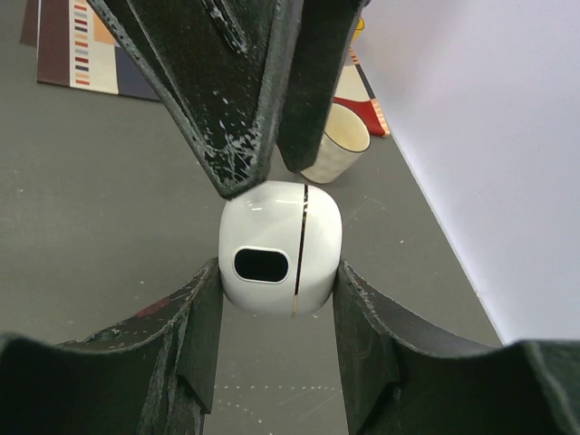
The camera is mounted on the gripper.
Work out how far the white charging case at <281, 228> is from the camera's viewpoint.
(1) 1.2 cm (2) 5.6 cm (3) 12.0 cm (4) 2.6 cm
(3) 12.0 cm
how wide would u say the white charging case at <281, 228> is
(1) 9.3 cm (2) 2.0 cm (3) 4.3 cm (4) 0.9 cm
(3) 4.3 cm
